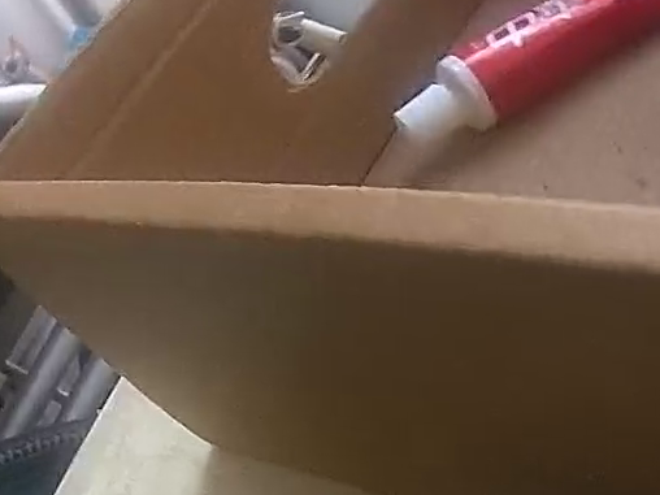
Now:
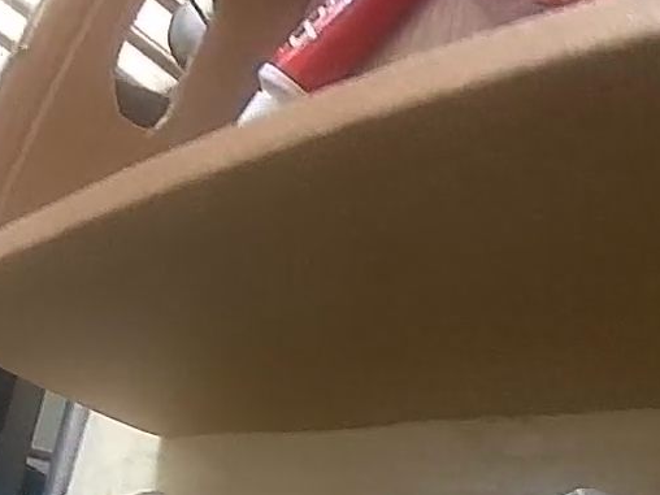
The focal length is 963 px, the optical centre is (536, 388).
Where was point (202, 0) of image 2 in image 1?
out of view
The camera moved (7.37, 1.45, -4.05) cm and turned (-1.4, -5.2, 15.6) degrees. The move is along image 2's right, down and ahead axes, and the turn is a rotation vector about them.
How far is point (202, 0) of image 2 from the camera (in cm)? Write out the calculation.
Same point in image 1: out of view, so can't triangulate
Estimated depth ≈ 37.9 cm
